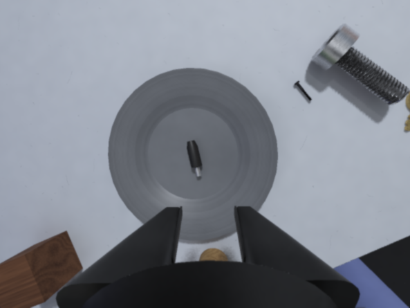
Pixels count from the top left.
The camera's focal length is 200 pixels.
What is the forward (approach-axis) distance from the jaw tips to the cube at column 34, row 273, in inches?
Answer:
2.1 in
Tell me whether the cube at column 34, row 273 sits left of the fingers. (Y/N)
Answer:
Y
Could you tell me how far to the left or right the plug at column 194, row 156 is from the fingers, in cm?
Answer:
1.4 cm left
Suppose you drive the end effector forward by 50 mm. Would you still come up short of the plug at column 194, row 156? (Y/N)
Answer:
Y
